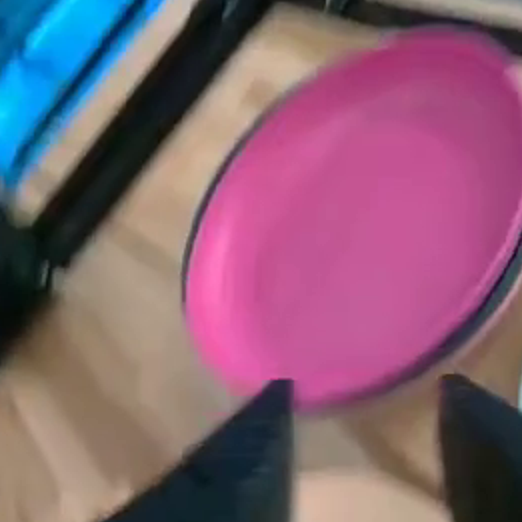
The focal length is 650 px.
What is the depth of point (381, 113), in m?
0.340
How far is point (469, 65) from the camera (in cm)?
29.6
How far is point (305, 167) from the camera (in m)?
0.357
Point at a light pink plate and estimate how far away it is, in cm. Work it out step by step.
Location: (367, 211)
Opposite edges: (214, 370), (511, 73)
Size in pixels = √((511 − 214)² + (370 − 73)²) = 420 px
Physical size ≈ 18.8 cm
Depth = focal length × physical size ÷ size in pixels = 650 × 18.8 ÷ 420 = 29.1 cm
